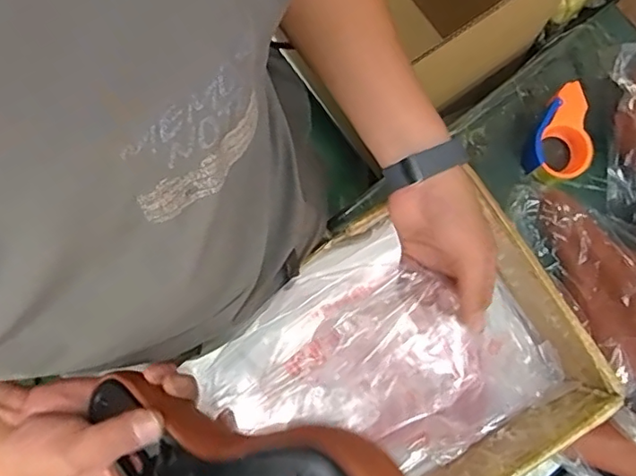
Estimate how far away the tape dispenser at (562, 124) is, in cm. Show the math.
Opposite edges: (580, 81), (527, 173)
Actual size ~ 15.1 cm
Size in the image = sqrt((580 - 527)**2 + (173 - 81)**2) = 106 px
Focal length ~ 550 px
Distance from the camera = focal length * actual size / size in the image = 550 * 15.1 / 106 = 78.3 cm
